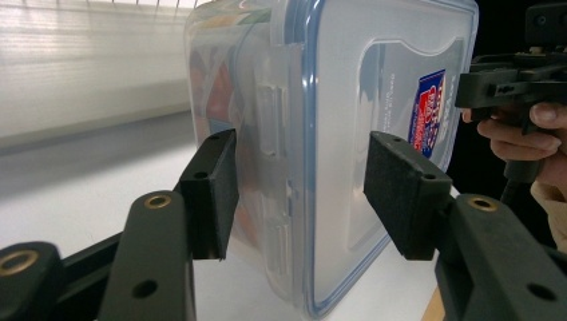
(1) How far off is the spot at (409, 187) from whoever took this picture in metres? Leave out the unit.
Solution: 0.082
(2) the depth at the underside at (301, 181) in metres? Leave out the unit.
Solution: 0.101
(3) Roughly how far is the underside at (301, 181) from the spot at (285, 220) in the actual scene in metres? Leave out the unit.
Solution: 0.020
(4) What depth does the camera see the spot at (179, 58) at in metres? Leave out the unit.
Solution: 0.332
(5) Need to know if the spot at (351, 32) is further from the camera than the spot at (56, 228).
Solution: no
(6) How far back from the lens is the box at (334, 100) in metres? Leave out the unit.
Solution: 0.103
(7) From where this photo was taken, how far away is the spot at (285, 220) in metres? Leave out the unit.
Solution: 0.112
